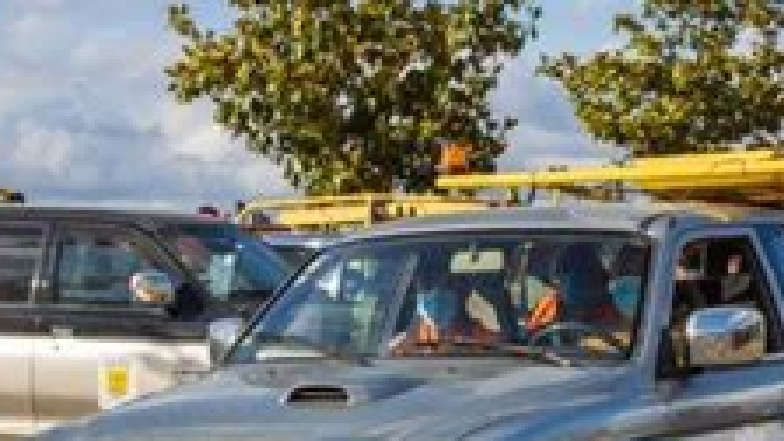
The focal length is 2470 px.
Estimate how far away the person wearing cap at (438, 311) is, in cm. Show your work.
Edge pixels: (394, 337), (499, 337)
True span ~ 34.6 cm
Apparent span = 499 - 394 = 105 px
Depth = focal length * true span / apparent span = 2470 * 34.6 / 105 = 813.9 cm
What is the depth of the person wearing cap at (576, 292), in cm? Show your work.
Edge pixels: (525, 319), (627, 319)
True span ~ 33.2 cm
Apparent span = 627 - 525 = 102 px
Depth = focal length * true span / apparent span = 2470 * 33.2 / 102 = 804.0 cm
